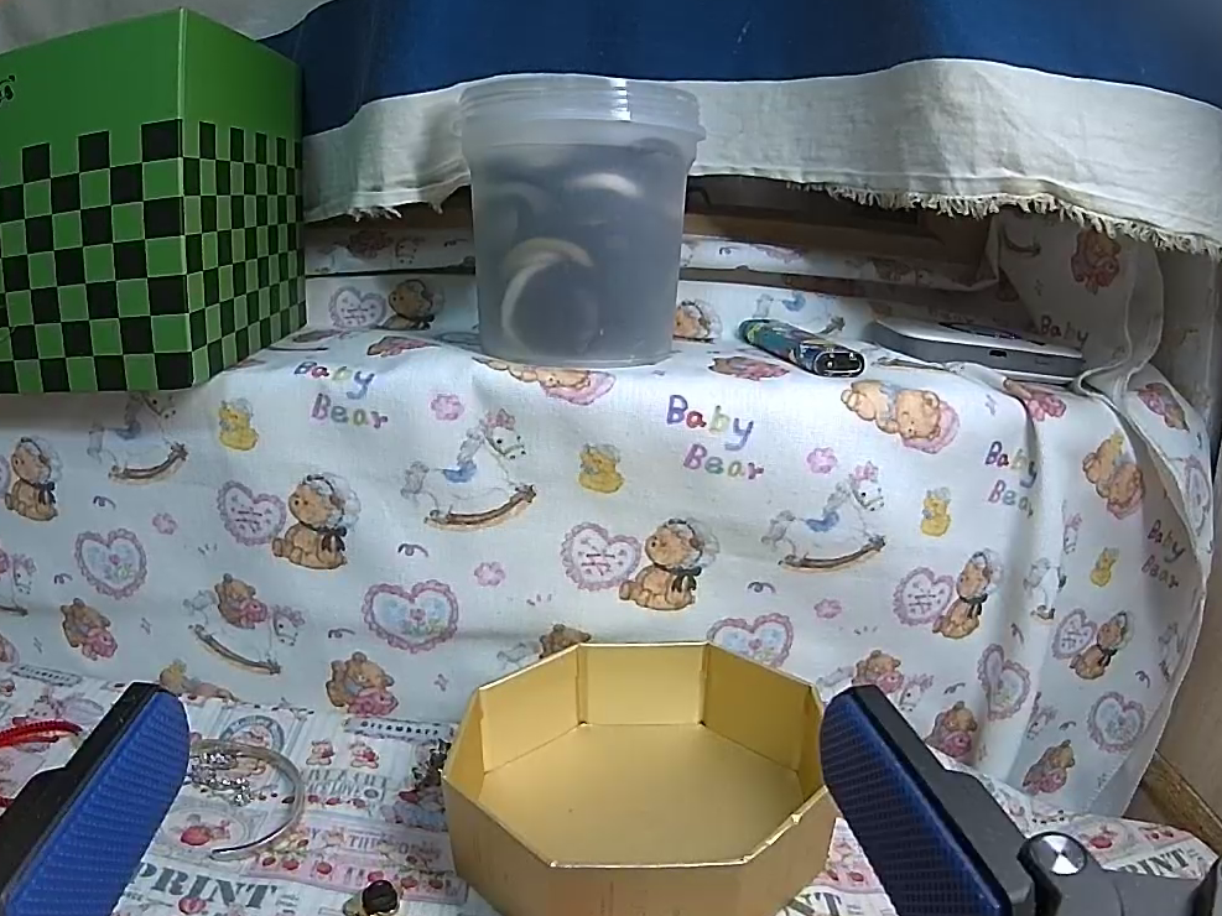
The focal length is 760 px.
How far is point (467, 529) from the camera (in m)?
0.27
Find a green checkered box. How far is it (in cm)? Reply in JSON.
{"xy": [76, 213], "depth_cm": 22.1}
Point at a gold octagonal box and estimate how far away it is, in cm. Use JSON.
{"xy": [633, 800], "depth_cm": 24.4}
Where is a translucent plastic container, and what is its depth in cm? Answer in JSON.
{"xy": [578, 162], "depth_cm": 24.6}
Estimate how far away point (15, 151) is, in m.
0.21
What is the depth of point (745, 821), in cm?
22.7
